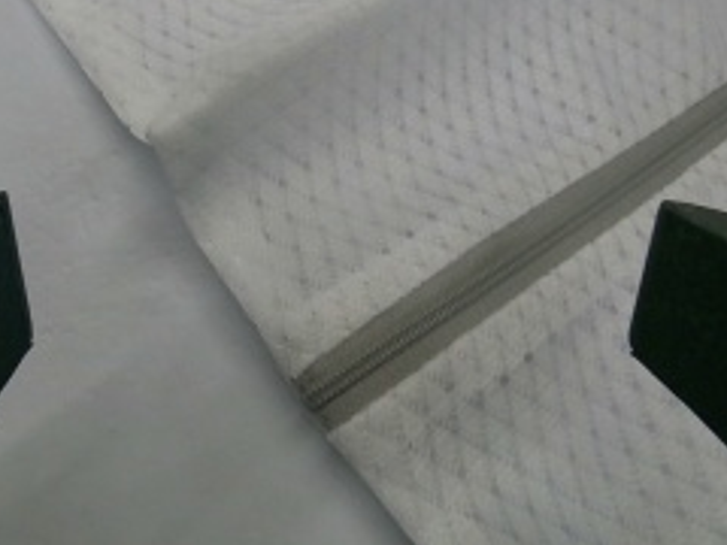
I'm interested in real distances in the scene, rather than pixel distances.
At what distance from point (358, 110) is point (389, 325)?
54 millimetres

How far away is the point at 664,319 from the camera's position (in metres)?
0.10

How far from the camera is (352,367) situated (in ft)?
0.44

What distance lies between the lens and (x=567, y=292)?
0.493ft

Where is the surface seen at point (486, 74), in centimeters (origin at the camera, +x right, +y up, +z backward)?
(3.1, 5.1, -17.1)

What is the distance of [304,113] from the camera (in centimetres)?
15.4

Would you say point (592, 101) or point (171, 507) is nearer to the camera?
point (171, 507)

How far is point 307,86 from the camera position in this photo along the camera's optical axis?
15.5 cm

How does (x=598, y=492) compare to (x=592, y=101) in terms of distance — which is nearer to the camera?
(x=598, y=492)

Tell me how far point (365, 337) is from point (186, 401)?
0.126 ft

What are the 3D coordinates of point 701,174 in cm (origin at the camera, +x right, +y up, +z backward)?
(8.2, 2.5, -17.1)

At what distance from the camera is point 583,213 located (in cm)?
16.0

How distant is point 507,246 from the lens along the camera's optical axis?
6.01 inches

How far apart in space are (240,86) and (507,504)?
10.7 centimetres

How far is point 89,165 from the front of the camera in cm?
14.4

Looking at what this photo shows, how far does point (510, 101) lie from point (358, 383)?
8.4 cm

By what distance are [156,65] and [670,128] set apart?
0.13m

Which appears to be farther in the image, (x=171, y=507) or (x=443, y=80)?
(x=443, y=80)

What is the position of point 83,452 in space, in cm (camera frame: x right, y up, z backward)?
(-5.3, -3.4, -12.1)

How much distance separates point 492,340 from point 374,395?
28mm

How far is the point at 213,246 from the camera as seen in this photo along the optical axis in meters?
0.14
